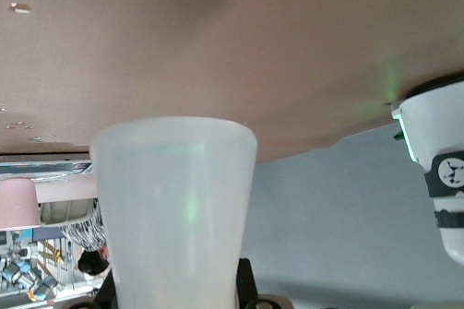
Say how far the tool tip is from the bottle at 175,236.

53 mm

